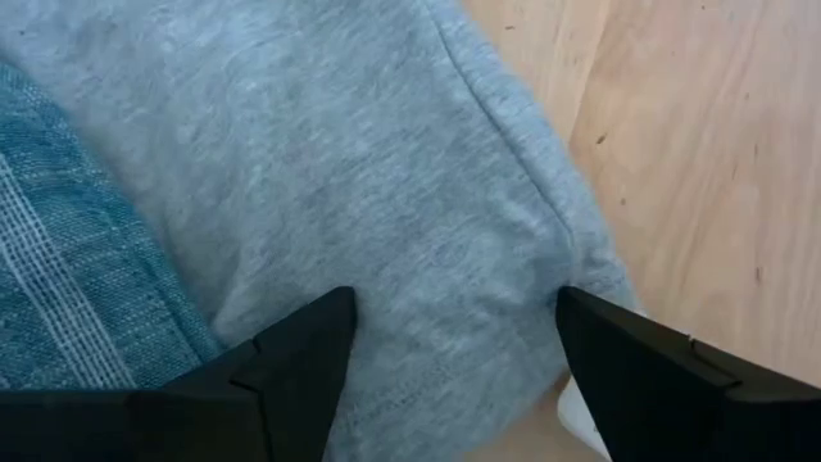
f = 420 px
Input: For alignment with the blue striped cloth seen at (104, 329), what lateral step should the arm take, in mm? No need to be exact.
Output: Roughly 72 mm to the left.
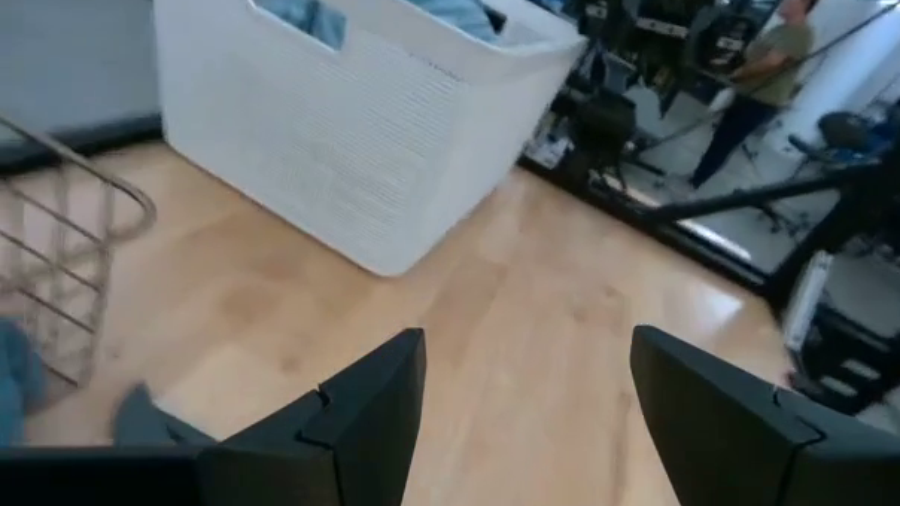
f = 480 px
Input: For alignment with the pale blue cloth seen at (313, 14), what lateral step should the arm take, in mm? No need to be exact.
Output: Roughly 148 mm to the left.
